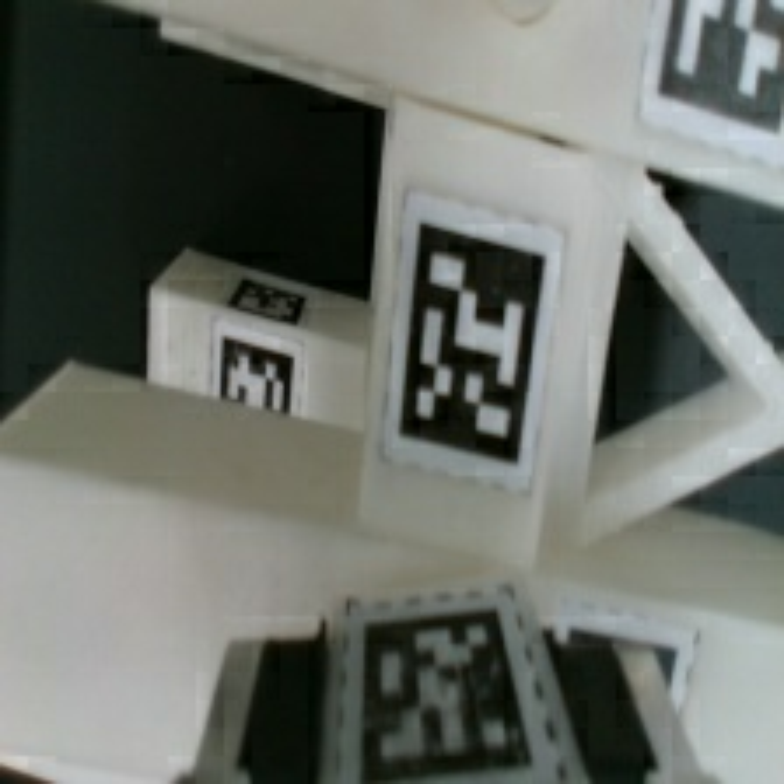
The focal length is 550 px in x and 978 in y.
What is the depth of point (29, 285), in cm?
18.3
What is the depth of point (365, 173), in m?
0.180
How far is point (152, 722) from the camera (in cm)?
9.2
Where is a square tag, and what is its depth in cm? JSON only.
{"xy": [477, 288], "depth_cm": 8.5}
